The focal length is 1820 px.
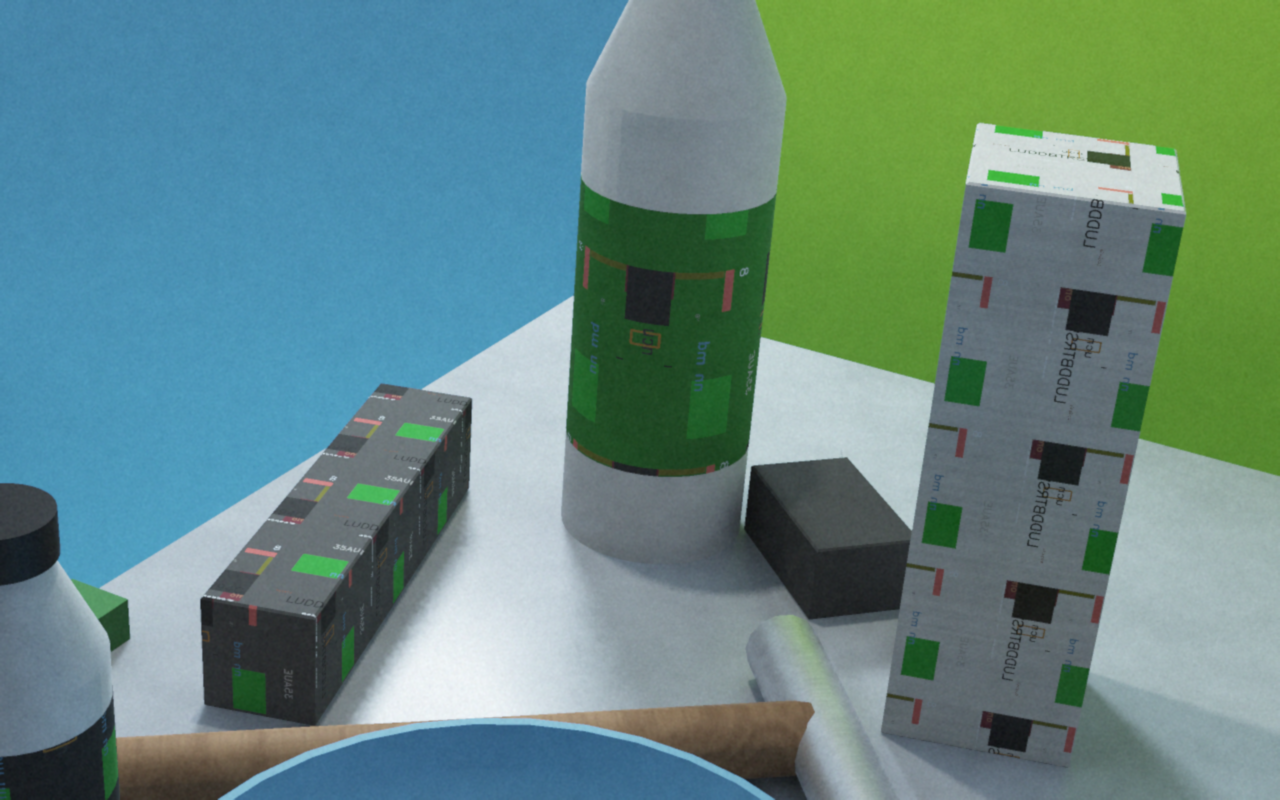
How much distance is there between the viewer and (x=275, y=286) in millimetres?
2536

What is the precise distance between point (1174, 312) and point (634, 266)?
1.390 feet

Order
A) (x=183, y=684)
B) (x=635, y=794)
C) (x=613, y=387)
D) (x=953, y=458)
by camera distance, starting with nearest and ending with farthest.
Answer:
(x=635, y=794) < (x=953, y=458) < (x=183, y=684) < (x=613, y=387)

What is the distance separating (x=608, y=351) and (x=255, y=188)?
228.9 centimetres

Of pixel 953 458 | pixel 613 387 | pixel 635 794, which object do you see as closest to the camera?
pixel 635 794

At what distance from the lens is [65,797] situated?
476 mm

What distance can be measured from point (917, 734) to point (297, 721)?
0.215 m

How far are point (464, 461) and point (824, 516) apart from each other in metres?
0.156

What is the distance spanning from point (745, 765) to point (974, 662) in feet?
0.289

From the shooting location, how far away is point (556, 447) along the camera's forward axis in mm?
823

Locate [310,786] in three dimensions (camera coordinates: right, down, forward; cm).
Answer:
(-9.3, 10.9, 51.4)

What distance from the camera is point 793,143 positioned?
1061 millimetres

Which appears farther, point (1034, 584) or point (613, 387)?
point (613, 387)

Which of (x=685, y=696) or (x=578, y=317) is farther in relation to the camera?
(x=578, y=317)

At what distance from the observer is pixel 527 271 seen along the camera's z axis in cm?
265.4

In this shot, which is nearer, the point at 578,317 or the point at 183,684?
the point at 183,684

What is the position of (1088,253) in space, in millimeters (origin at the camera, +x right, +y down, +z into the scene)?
(137, -45, 555)

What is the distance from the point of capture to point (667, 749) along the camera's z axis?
529 mm

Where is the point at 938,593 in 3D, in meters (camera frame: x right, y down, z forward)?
(0.101, 0.065, 0.614)

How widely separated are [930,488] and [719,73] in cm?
17.2

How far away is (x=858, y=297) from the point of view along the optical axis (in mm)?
1077

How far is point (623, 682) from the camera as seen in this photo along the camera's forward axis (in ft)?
2.162

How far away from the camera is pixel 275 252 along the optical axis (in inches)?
104.36
